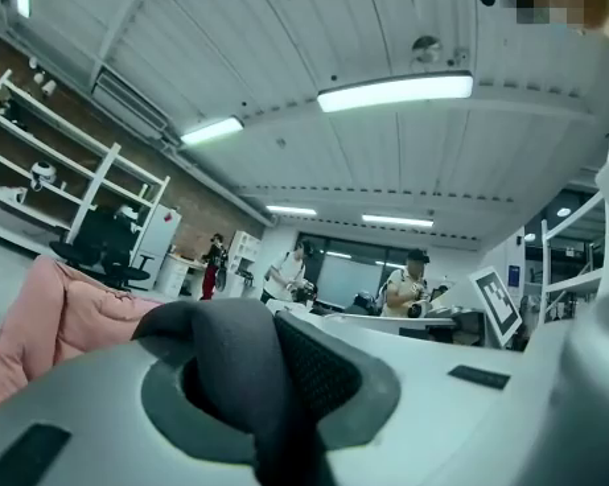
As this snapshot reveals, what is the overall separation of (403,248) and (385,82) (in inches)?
179.16

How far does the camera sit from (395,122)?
1884 millimetres

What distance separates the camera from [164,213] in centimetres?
285.1

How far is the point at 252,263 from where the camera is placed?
5.977m

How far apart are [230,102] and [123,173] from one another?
2335 mm

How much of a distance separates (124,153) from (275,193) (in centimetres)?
317.5

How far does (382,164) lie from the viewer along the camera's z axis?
105.04 inches

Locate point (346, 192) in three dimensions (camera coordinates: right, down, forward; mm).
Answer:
(802, -927, 3663)

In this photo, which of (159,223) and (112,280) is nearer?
(112,280)

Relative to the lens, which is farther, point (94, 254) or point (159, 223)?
point (159, 223)

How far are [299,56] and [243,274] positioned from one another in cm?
502.2

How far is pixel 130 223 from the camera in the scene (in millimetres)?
2229

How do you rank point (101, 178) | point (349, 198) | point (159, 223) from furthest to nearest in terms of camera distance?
1. point (349, 198)
2. point (159, 223)
3. point (101, 178)

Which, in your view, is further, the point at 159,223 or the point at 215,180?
the point at 215,180

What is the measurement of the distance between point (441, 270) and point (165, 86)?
6.452 meters

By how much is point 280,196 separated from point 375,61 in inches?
128.67

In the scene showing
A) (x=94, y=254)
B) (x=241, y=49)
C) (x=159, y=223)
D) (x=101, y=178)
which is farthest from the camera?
(x=159, y=223)

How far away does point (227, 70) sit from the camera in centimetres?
154.7

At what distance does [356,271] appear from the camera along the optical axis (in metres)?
5.362

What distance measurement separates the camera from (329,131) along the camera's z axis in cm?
227.3

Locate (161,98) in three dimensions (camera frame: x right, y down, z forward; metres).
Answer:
(-2.053, -2.141, 1.995)

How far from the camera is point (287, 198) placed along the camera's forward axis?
15.153ft

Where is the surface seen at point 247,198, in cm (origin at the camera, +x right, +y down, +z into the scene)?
(-152.5, -119.7, 515.7)
